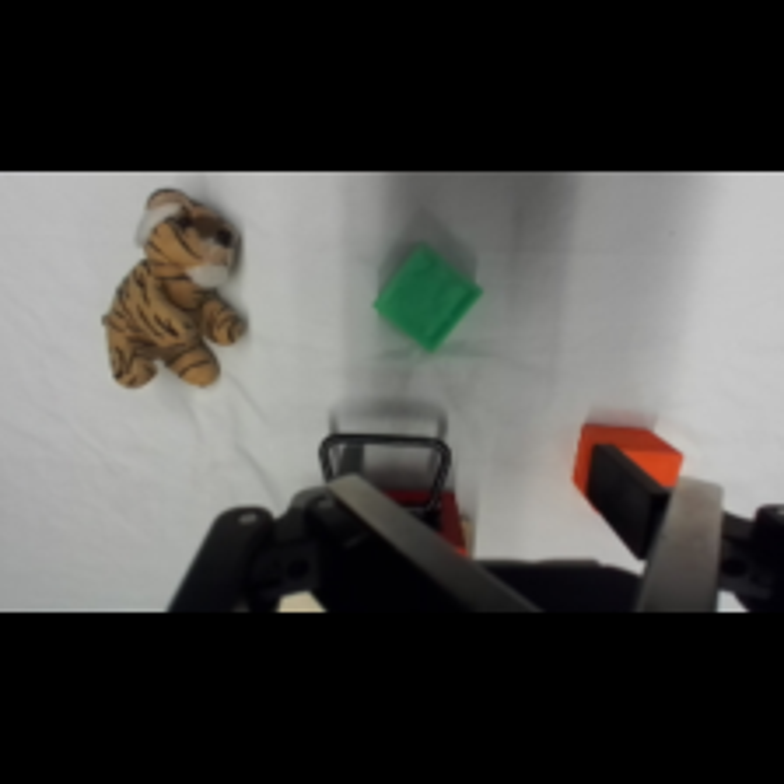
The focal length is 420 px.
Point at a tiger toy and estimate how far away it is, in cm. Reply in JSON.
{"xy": [173, 292], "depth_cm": 30.5}
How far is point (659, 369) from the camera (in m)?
0.354
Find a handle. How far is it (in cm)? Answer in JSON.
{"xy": [386, 460], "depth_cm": 38.5}
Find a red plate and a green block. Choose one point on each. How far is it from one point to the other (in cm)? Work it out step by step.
Red plate: pixel (442, 519), depth ~ 33.8 cm
Green block: pixel (425, 295), depth ~ 30.9 cm
Offset in the image plane ~ 17.3 cm
Depth offset = 33.8 - 30.9 = 2.9 cm
Distance = sqrt(offset in the image plane**2 + depth offset**2) = sqrt(17.3**2 + 2.9**2) = 17.5 cm
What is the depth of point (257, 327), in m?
0.355
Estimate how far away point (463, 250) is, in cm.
33.3
